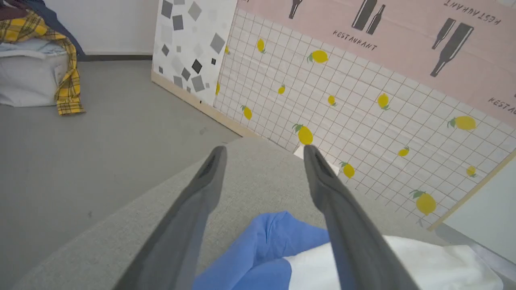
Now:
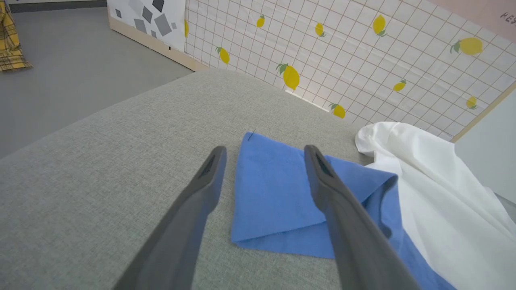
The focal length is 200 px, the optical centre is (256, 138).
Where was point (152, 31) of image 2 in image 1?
[188, 87]
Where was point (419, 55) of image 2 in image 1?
[419, 127]
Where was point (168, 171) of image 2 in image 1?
[229, 232]
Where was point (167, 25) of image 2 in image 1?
[201, 84]
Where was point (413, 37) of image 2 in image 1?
[413, 112]
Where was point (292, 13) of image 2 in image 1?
[308, 86]
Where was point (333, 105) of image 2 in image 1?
[343, 163]
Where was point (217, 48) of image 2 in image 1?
[242, 106]
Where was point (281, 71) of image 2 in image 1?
[297, 130]
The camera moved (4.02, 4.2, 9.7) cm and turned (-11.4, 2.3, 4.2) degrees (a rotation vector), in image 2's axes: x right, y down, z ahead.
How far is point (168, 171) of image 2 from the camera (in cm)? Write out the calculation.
Same point in image 1: (229, 232)
Lens distortion: small
With the camera's turn undone = (229, 232) rotated by (11.4, -2.3, -4.2) degrees = (228, 189)
Parallax in x = 228 - 168 = 60 px
Pixels from centre = 228 - 256 = -28 px
Depth = (focal length * move right - pixels from centre * move ahead) / parallax = (200 * 4.02 - (-28) * 9.7) / 60 = (804 - (-271.6)) / 60 = 1075.6 / 60 = 17.9 cm
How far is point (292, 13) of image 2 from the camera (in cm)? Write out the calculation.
Same point in image 1: (308, 86)
Lens distortion: small
With the camera's turn undone = (308, 86) rotated by (11.4, -2.3, -4.2) degrees = (297, 38)
Parallax in y = 38 - 13 = 25 px
Pixels from centre = 38 - 138 = -100 px
Depth = (focal length * move down - pixels from centre * move ahead) / parallax = (200 * 4.2 - (-100) * 9.7) / 25 = (840 - (-970)) / 25 = 1810 / 25 = 72.4 cm
